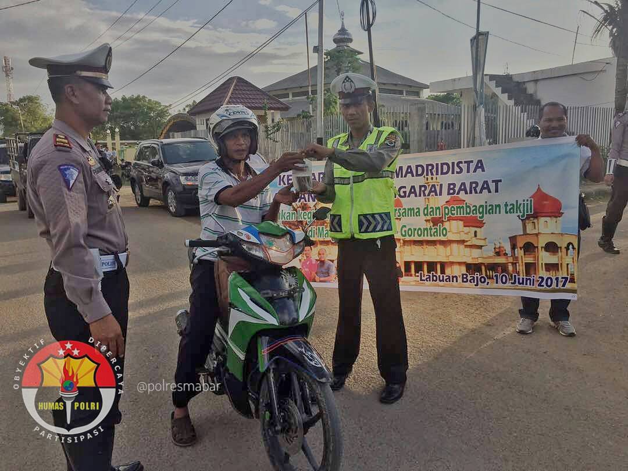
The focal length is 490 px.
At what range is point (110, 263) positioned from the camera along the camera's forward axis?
2.19 meters

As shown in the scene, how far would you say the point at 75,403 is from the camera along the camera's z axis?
7.07 ft

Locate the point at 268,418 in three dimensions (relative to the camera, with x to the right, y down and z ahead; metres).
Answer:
(-0.23, 0.92, 2.46)

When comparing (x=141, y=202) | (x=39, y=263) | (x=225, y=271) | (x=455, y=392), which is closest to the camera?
(x=225, y=271)

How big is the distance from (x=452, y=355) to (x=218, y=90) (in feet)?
82.2

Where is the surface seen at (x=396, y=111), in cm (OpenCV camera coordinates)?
(210, -315, 1255)

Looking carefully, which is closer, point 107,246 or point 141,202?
point 107,246

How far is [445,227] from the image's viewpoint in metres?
4.65

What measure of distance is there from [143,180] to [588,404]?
1257 cm

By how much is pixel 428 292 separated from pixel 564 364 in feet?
6.16

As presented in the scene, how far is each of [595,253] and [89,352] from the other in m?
6.44

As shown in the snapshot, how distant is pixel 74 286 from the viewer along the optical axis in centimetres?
190

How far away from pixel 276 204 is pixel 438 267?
225cm

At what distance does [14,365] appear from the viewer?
387 centimetres

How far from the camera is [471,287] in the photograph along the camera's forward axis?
451cm

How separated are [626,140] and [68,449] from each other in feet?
22.2

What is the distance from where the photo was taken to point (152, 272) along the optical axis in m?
6.64

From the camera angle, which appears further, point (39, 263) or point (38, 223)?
point (39, 263)

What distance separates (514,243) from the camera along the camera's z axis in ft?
14.2

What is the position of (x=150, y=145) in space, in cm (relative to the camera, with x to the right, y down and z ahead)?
(-453, -250, 1359)

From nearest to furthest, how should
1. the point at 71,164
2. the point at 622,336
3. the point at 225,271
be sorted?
the point at 71,164 → the point at 225,271 → the point at 622,336

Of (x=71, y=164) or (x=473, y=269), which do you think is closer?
(x=71, y=164)

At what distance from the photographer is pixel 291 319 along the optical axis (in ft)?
7.75
